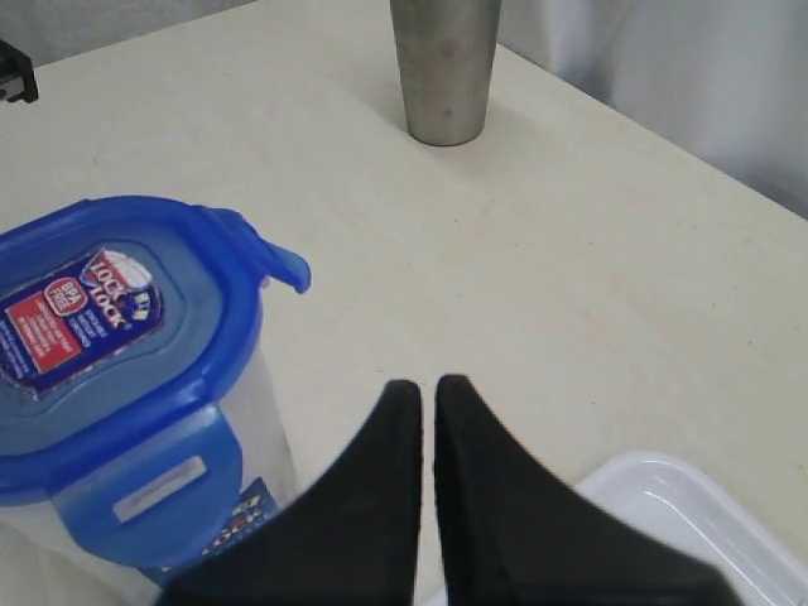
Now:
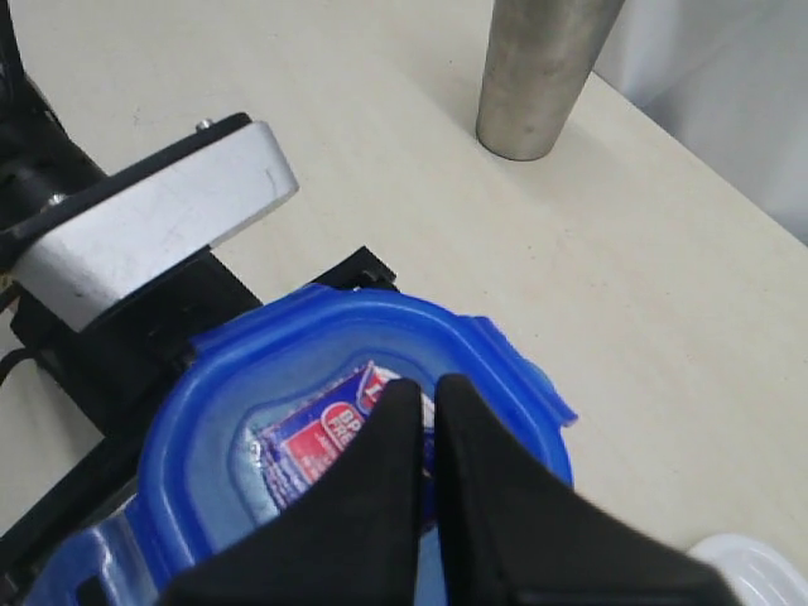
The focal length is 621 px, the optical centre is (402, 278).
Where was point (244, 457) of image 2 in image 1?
out of view
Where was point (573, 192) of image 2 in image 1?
[501, 166]
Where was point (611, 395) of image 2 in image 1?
[529, 341]
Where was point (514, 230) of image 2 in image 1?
[440, 207]
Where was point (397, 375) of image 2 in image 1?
[123, 255]
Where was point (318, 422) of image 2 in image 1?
[41, 292]
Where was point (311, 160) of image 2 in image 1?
[250, 173]
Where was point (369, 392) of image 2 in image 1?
[93, 268]
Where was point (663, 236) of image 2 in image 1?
[590, 193]
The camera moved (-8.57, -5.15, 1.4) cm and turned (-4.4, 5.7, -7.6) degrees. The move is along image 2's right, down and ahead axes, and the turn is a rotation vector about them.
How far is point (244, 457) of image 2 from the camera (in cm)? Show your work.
Same point in image 1: out of view, so can't triangulate
Estimated depth ≈ 12.7 cm
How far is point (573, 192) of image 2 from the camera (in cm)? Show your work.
Same point in image 1: (501, 166)
Lens distortion: small
Corrected for the turn = (501, 166) rotated by (4.4, -5.7, 7.6) degrees = (457, 128)
Shift in x = 457 − 573 = -116 px
Pixels from centre = 457 − 402 = 55 px
Depth = (focal length × move right − pixels from centre × move ahead) / shift = (621 × (-8.57) − 55 × 1.4) / (-116) = (-5321.97 − 77) / (-116) = -5398.97 / (-116) = 46.5 cm
